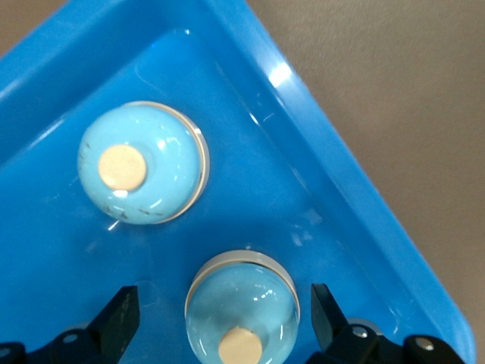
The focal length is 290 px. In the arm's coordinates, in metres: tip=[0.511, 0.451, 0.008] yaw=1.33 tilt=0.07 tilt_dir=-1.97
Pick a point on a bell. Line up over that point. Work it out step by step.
Bell: pixel (242, 311)
Spot straight below the gripper: (225, 290)
Offset right in the picture ≈ 0.012 m
Offset up in the picture ≈ 0.003 m
Picture right, in the arm's axes = (cos(yaw), sin(yaw)) = (cos(1.33), sin(1.33)) = (0.238, 0.971)
Picture up, in the arm's axes = (-sin(yaw), cos(yaw)) = (-0.971, 0.238)
Move = offset right × picture right + offset up × picture up = 0.012 × (0.238, 0.971) + 0.003 × (-0.971, 0.238) = (0.000, 0.012) m
Target = tip + move = (0.511, 0.451) + (0.000, 0.012) = (0.511, 0.463) m
Distance to move = √(0.000² + 0.012²) = 0.012 m
Lined up before the move (within 0.02 m)? 0.012 < 0.02, so yes
